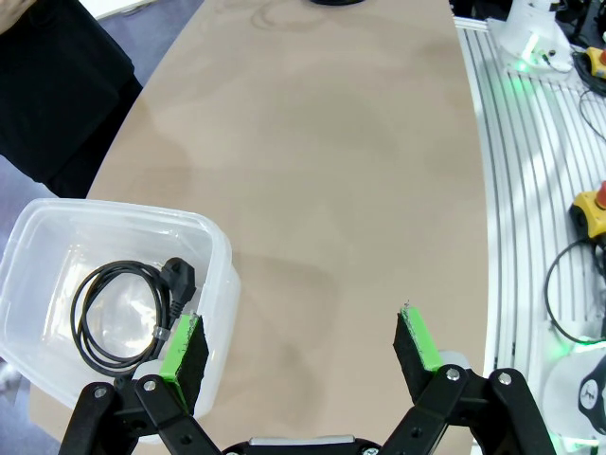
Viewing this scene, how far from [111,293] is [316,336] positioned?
0.28 m

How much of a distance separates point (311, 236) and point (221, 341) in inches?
6.29

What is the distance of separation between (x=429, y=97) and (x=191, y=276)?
41.7 centimetres

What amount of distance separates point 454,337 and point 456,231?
12.5 cm

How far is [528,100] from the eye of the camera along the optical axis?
0.62 meters

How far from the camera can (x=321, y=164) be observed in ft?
1.46

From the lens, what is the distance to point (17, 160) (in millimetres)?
523

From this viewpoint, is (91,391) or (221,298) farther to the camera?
(221,298)

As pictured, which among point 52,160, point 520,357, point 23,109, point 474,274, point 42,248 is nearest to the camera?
point 474,274

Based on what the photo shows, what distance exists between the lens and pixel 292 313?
1.213ft

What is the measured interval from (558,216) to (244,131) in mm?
566

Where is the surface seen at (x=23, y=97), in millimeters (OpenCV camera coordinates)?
(-519, -253, 449)

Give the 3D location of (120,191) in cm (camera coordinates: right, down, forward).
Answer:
(-28.4, -6.6, 48.6)

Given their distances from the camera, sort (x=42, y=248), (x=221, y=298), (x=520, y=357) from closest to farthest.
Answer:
(x=221, y=298)
(x=42, y=248)
(x=520, y=357)

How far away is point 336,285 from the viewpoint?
37.5 cm

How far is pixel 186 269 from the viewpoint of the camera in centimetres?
36.2

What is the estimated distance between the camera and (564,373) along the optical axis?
1.211ft

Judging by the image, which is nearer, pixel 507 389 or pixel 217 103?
pixel 507 389

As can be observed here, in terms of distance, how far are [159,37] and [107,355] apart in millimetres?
2471

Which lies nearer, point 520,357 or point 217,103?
point 520,357

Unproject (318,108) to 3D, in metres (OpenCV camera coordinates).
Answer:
(0.025, -0.185, 0.487)

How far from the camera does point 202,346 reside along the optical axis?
0.425 ft

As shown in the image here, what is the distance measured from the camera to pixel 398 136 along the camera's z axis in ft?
1.46
